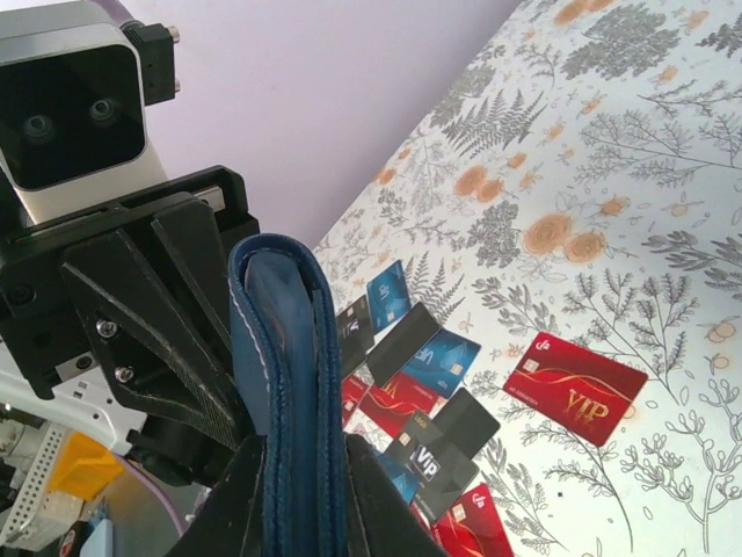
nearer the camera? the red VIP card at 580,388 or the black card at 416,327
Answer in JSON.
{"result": "red VIP card"}
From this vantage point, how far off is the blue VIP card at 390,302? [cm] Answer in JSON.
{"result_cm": 54.7}
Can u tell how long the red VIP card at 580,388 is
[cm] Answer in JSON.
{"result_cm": 8.0}
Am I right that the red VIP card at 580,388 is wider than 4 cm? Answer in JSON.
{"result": true}
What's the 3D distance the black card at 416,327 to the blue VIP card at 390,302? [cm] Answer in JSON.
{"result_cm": 6.4}
